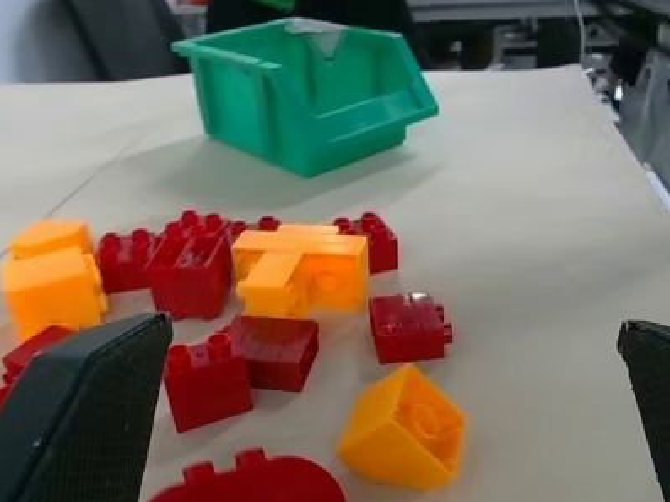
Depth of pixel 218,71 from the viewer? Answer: 52.7 cm
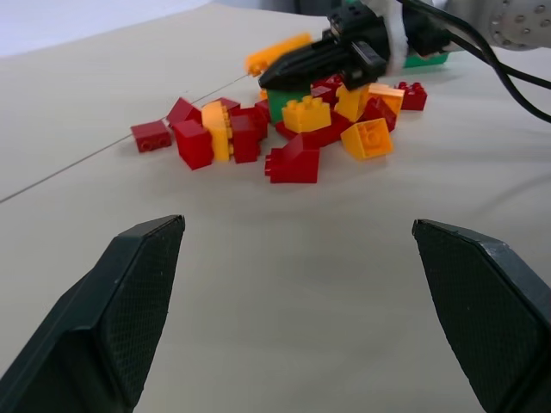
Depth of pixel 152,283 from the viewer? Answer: 7.6 cm
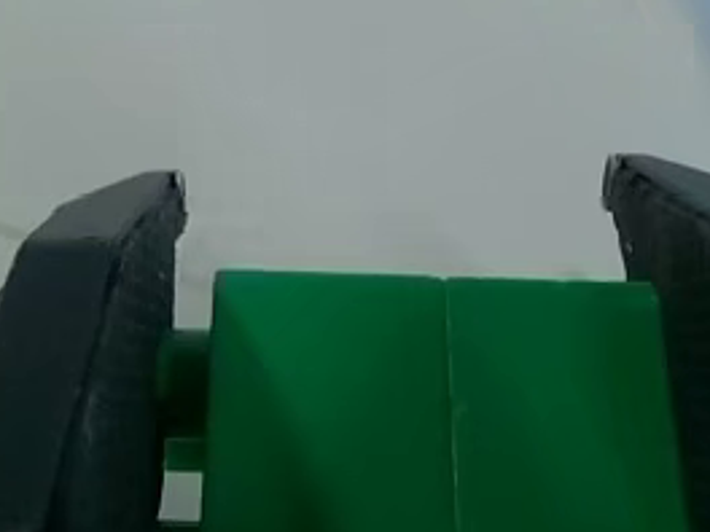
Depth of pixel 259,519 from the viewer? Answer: 8.1 cm
